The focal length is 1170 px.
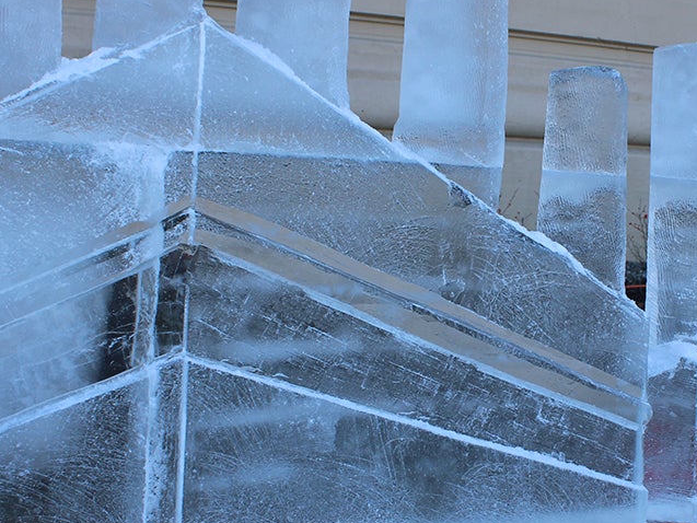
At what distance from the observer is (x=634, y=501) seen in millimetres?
2453

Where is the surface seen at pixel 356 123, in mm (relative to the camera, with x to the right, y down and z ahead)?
(17, -256, 2188)

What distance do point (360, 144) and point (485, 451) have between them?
65 cm

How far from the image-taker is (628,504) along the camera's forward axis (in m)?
2.45

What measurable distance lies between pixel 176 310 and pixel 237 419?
0.23 metres

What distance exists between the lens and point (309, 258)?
7.14 ft

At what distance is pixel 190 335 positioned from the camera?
6.90ft

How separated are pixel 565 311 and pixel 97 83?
99cm

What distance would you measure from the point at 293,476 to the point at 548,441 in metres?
0.54

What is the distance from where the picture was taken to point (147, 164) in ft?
6.83

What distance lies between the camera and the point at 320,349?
2181 mm

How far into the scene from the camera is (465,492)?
230 cm

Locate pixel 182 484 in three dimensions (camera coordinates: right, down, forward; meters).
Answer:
(-0.29, 0.40, 2.12)

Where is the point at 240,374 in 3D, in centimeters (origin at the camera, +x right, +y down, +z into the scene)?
(-19, 20, 213)

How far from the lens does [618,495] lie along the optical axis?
244cm

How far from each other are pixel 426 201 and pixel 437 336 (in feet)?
0.86

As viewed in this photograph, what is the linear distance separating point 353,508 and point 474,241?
56 centimetres

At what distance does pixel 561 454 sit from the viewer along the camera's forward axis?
2.37m
